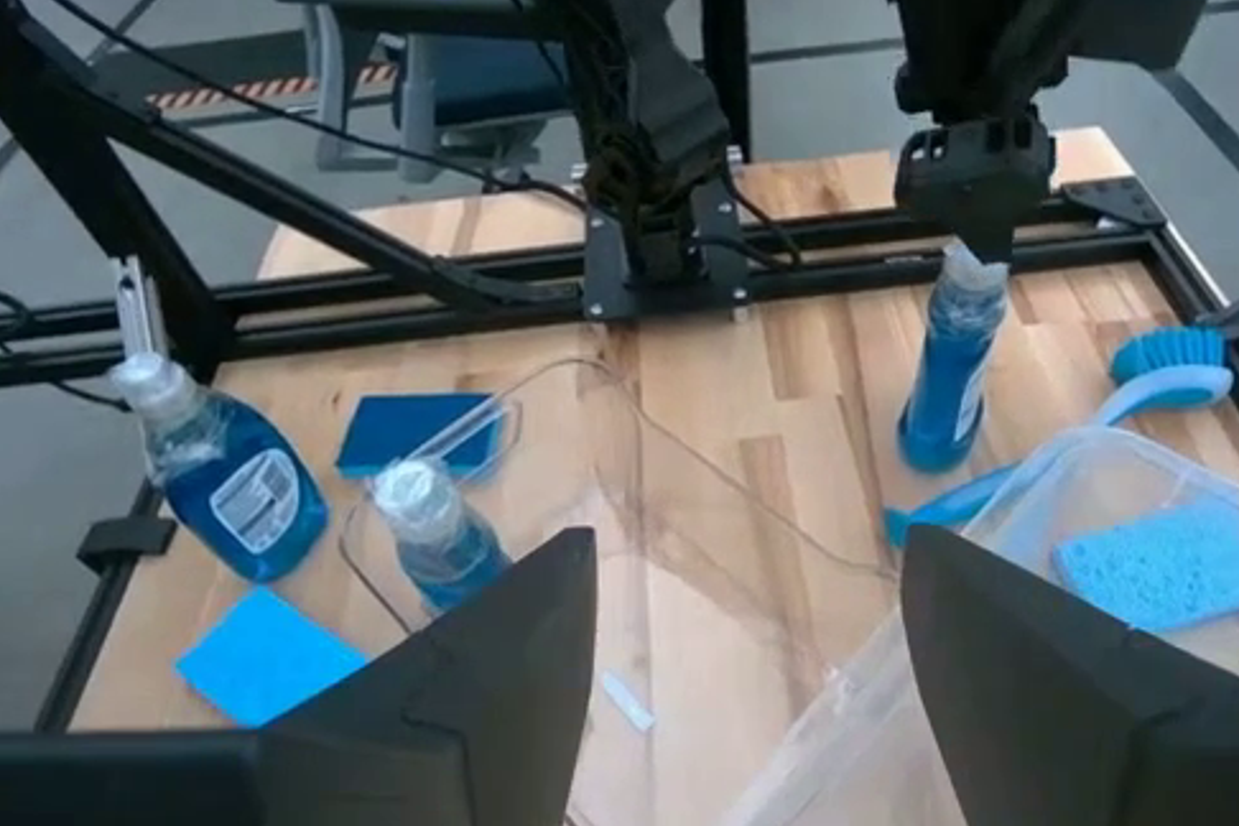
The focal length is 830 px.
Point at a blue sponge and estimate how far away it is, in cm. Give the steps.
Position in the image: (1171, 569)
Edges: (1152, 516), (1185, 626)
Size in the image = sqrt((1185 - 1152)^2 + (626 - 516)^2) = 115 px
Real size ≈ 6.4 cm
Distance from the camera = focal length * real size / size in the image = 830 * 6.4 / 115 = 46.2 cm
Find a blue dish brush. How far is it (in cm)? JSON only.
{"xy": [1171, 347], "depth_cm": 52.9}
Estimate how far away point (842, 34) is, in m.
2.605
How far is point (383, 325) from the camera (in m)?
0.645
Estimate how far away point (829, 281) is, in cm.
63.1
